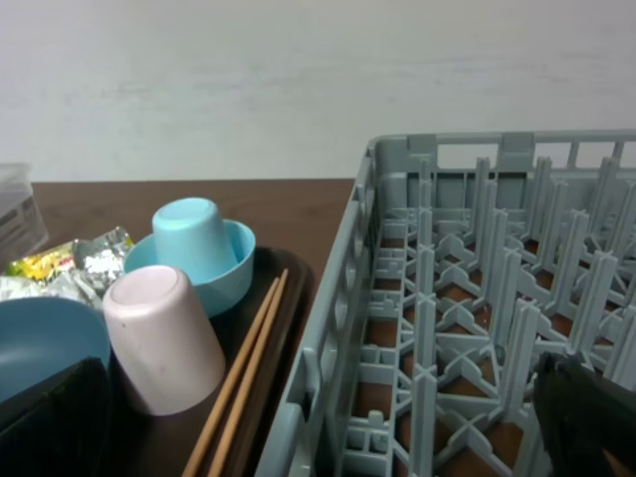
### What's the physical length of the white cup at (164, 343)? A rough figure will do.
10 centimetres

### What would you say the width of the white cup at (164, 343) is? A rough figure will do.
6 centimetres

